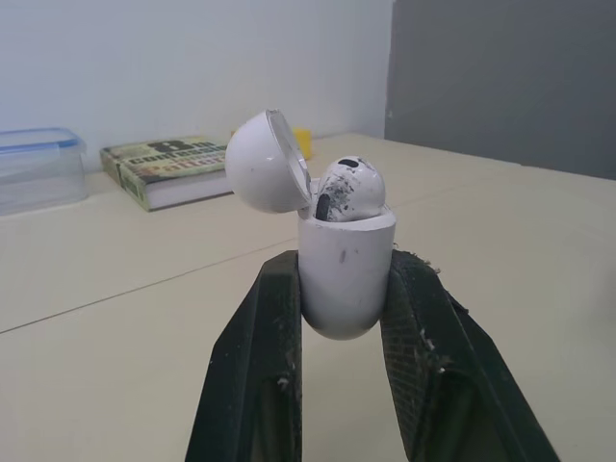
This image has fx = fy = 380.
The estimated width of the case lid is 1.6 centimeters.
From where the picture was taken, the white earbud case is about 7.5 centimeters away.
